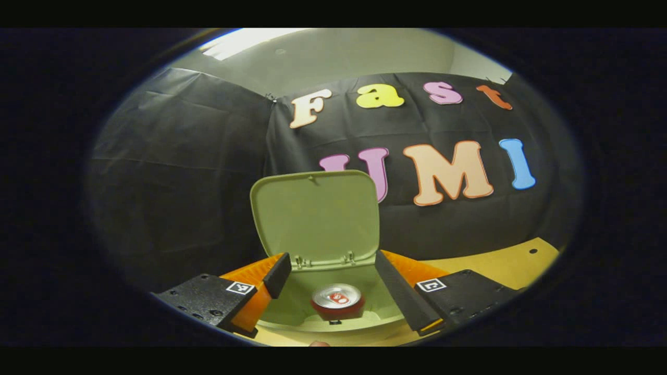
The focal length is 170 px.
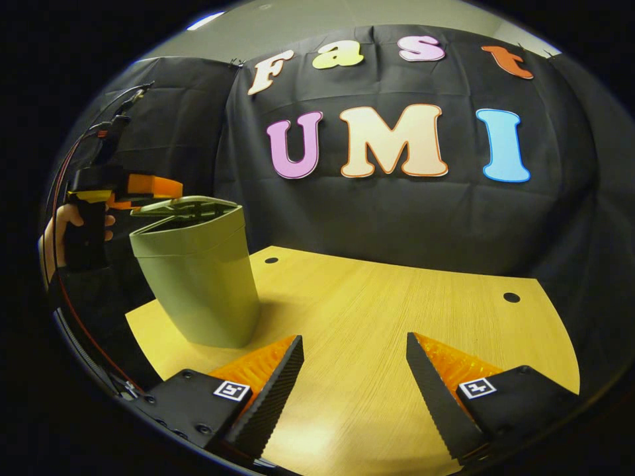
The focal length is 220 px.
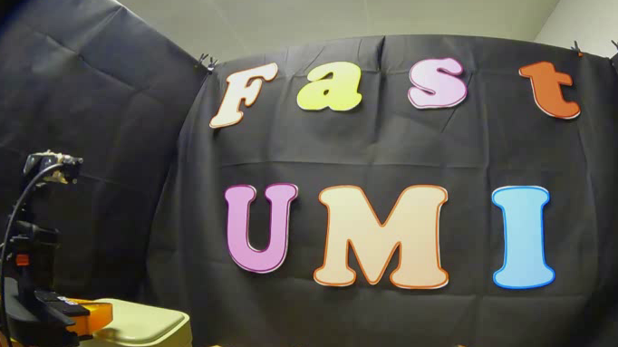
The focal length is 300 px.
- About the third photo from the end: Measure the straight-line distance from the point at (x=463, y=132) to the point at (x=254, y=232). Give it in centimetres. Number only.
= 110.4
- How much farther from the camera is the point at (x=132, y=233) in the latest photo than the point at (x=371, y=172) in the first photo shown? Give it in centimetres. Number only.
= 38.1
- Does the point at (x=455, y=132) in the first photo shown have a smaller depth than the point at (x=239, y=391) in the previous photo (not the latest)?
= no
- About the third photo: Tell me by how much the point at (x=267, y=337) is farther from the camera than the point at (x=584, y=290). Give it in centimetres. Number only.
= 32.9
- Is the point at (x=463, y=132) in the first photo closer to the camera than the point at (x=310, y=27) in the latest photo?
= yes
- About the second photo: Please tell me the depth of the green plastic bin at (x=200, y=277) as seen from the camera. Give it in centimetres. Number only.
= 28.4
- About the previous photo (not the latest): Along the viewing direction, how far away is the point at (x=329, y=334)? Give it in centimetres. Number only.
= 37.5
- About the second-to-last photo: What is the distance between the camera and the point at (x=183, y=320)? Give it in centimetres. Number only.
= 31.7
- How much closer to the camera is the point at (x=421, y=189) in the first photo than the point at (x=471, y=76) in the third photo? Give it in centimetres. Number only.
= 25.1
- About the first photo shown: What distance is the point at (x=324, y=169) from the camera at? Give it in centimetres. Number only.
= 73.5
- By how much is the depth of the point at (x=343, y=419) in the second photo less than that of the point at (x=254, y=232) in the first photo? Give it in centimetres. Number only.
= 54.4
